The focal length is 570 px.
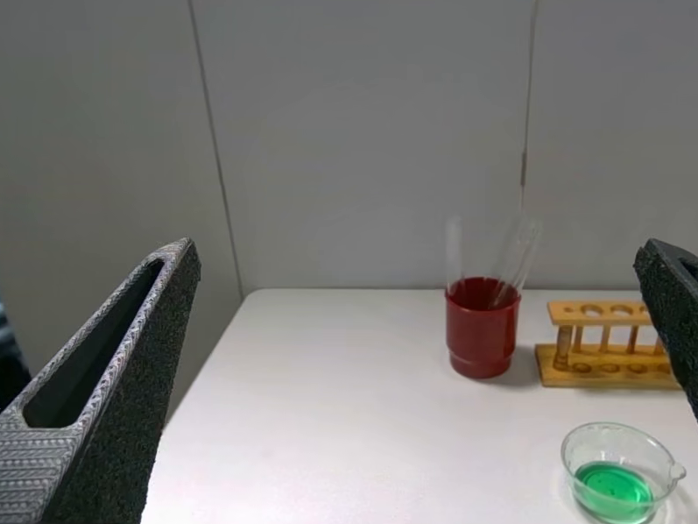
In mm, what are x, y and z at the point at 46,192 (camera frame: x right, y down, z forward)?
(-433, -100, 831)

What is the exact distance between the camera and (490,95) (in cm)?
68.0

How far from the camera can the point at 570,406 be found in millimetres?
549

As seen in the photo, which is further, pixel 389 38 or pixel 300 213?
pixel 300 213

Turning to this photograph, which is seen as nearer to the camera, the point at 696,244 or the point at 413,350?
the point at 413,350

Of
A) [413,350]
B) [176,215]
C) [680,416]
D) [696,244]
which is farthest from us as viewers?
[176,215]

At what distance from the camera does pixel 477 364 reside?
60.5 centimetres

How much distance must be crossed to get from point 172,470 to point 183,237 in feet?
1.271

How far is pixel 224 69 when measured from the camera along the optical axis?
714mm

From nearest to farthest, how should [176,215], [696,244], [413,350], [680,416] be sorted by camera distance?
[680,416] < [413,350] < [696,244] < [176,215]

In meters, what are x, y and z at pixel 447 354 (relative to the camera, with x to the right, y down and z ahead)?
(0.115, 0.107, 0.649)

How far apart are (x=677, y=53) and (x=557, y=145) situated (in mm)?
162

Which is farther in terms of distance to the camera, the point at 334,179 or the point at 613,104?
the point at 334,179

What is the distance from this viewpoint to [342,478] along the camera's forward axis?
49.9 centimetres

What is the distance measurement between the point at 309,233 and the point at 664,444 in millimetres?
503

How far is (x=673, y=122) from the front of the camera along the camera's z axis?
65.9cm

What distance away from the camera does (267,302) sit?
79.2cm

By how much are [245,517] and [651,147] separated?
2.010 feet

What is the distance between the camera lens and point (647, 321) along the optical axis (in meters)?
0.543

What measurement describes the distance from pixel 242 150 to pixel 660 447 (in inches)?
23.18

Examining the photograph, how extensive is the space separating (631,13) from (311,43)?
0.366 meters

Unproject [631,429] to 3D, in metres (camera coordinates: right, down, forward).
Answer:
(0.251, 0.148, 0.484)

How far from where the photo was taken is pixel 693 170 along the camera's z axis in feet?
2.226
